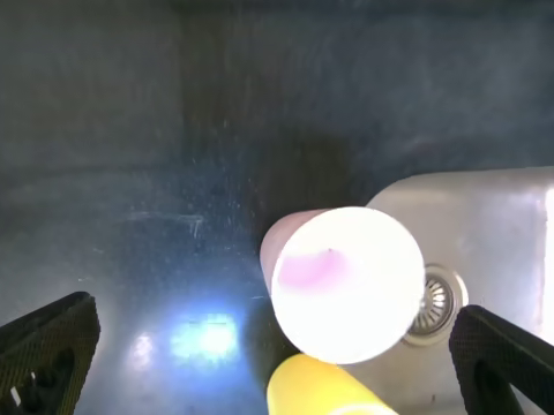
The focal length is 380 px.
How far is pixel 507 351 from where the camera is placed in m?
0.08

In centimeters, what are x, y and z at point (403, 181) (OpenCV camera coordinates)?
(9.0, -1.9, 27.5)

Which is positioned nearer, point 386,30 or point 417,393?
point 386,30

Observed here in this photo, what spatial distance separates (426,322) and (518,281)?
0.294ft

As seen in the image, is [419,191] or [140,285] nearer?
[140,285]

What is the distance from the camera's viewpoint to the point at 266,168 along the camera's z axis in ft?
0.79

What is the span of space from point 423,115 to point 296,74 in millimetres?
100

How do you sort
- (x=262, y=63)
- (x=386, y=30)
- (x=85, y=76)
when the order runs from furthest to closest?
(x=386, y=30) > (x=262, y=63) > (x=85, y=76)

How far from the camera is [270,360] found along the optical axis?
0.25 metres

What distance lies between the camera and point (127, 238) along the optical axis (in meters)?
0.22

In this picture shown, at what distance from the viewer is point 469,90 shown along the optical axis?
28.7 cm

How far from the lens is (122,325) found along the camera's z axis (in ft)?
0.72

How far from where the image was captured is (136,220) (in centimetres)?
21.8

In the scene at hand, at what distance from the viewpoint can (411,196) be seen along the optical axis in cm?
27.8

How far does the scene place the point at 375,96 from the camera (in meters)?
0.26

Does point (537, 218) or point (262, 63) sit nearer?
point (262, 63)

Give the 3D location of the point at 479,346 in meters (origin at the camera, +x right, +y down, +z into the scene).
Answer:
(0.046, 0.032, 0.087)

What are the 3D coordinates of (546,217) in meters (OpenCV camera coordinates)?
(0.223, 0.008, 0.321)

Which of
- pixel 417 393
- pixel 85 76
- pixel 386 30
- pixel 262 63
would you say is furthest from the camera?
pixel 417 393

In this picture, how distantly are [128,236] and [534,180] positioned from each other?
315 millimetres

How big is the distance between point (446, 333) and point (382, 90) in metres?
0.20

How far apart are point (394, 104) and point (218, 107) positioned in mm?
125

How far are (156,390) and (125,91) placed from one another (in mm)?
184
